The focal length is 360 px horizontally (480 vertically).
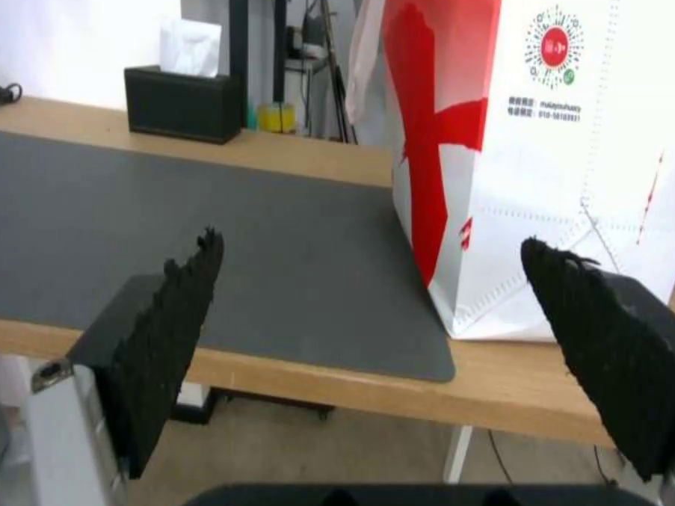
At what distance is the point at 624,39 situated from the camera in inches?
10.81

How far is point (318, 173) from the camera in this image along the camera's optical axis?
67.9cm

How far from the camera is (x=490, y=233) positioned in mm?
314

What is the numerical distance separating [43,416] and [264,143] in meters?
0.770

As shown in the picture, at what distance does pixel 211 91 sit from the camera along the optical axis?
0.725 meters

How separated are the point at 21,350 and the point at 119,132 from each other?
52.5cm

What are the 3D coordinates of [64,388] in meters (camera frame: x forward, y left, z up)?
(0.066, 0.049, -0.018)

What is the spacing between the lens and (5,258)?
0.371 meters

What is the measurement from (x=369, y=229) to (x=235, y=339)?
247mm

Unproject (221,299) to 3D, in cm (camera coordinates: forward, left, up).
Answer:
(35.9, 11.4, -3.4)

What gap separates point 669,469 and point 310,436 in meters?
1.268

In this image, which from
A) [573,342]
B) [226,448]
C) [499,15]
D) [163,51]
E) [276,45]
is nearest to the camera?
[573,342]

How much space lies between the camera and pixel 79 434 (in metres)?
0.061

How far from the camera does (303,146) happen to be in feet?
2.702

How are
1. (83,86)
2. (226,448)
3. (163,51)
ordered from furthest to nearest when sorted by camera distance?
(226,448) → (83,86) → (163,51)

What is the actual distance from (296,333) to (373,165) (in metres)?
0.483

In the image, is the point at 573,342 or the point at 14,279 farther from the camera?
the point at 14,279

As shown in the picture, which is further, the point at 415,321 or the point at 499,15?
the point at 415,321

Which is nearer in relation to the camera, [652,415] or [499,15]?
[652,415]

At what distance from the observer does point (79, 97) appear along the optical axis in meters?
0.914

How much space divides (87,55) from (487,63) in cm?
97.2

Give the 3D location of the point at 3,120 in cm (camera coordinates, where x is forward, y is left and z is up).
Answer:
(72.8, 66.5, 19.8)

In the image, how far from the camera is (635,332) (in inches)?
3.24
